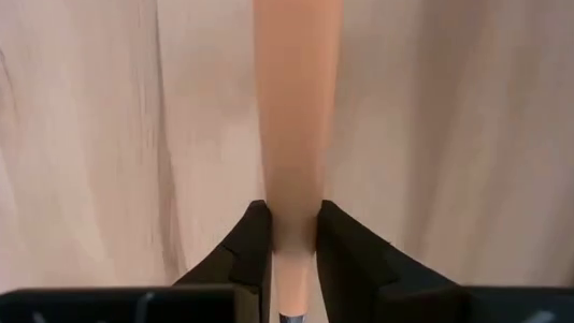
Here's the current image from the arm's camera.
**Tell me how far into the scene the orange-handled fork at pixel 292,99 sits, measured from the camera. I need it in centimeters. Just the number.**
7.9

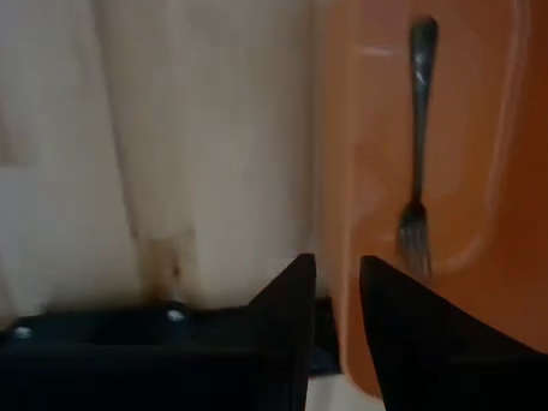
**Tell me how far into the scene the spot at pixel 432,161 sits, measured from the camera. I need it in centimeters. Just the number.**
30.4

